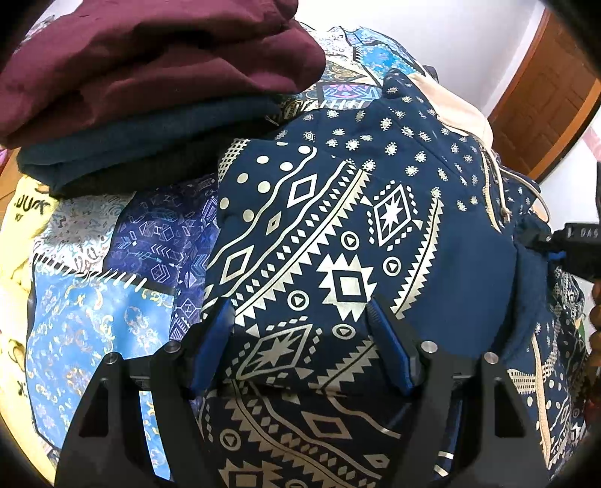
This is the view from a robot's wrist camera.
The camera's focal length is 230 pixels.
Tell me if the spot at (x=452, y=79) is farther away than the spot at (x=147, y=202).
yes
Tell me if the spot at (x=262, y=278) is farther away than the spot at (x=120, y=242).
no
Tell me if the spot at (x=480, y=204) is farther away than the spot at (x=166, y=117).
yes
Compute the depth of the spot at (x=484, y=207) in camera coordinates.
7 inches
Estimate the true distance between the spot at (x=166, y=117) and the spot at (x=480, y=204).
11 inches
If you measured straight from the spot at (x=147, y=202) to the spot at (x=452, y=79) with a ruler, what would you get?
79 inches
